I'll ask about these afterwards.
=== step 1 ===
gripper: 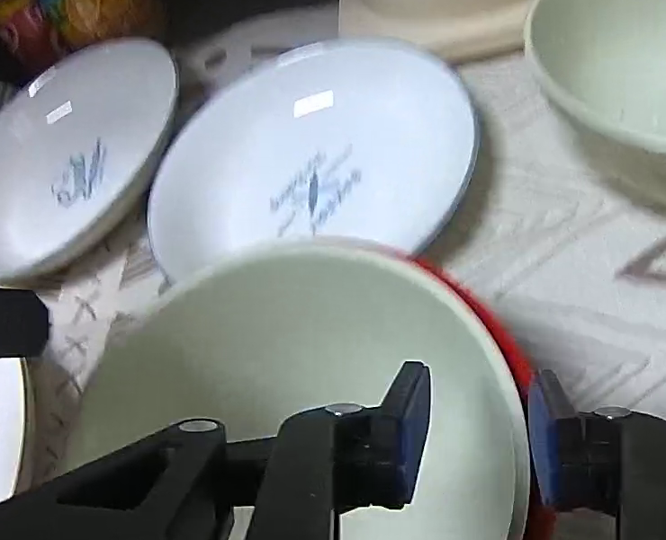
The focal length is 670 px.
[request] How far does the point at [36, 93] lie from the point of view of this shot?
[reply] around 47 centimeters
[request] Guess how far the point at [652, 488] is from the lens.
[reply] around 7 centimeters
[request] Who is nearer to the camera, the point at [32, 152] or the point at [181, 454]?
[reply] the point at [181, 454]
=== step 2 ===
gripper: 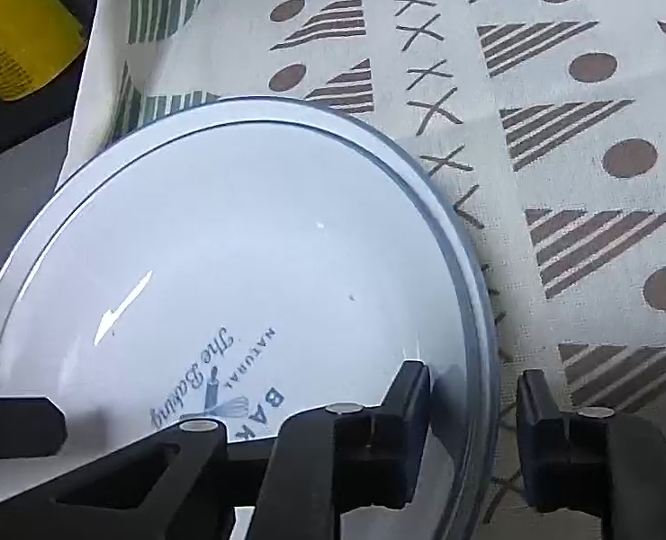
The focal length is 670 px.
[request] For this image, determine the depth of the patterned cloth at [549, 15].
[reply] around 24 centimeters
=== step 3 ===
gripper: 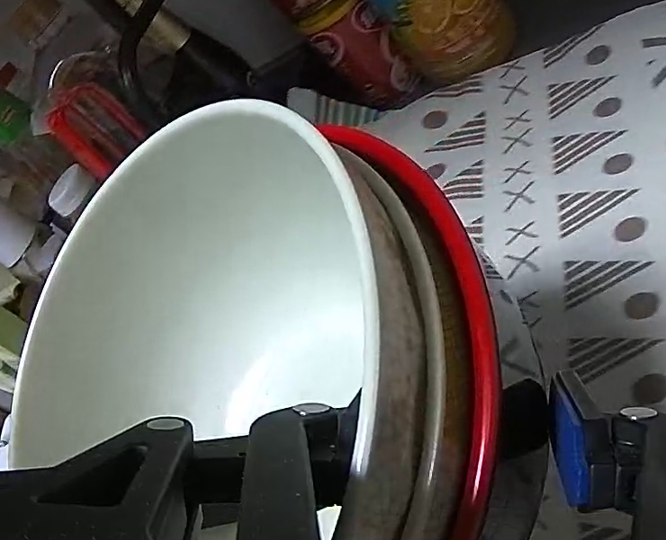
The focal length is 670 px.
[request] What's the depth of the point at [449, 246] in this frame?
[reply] around 13 centimeters
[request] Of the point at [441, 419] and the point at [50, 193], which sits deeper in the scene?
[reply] the point at [50, 193]
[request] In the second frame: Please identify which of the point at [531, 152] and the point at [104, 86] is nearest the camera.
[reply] the point at [531, 152]
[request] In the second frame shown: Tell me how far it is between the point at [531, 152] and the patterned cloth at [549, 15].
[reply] around 7 centimeters
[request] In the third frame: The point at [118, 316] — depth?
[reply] around 21 centimeters
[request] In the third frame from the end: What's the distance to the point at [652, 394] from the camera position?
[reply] around 23 centimeters
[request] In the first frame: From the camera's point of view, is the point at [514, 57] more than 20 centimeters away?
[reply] yes
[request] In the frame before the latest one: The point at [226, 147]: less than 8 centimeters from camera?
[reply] no
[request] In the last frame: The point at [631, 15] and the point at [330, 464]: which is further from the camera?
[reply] the point at [631, 15]
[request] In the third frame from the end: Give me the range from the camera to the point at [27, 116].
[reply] around 47 centimeters
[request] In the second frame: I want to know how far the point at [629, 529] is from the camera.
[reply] around 6 centimeters
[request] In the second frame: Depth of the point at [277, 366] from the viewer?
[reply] around 19 centimeters
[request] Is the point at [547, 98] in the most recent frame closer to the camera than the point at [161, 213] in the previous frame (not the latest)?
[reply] no
